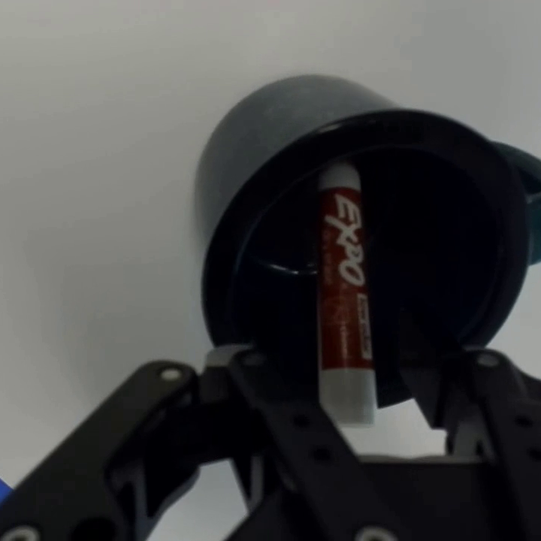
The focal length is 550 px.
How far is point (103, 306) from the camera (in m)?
0.26
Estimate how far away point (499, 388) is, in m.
0.11
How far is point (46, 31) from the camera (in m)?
0.20
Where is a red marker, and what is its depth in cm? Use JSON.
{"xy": [341, 293], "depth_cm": 17.6}
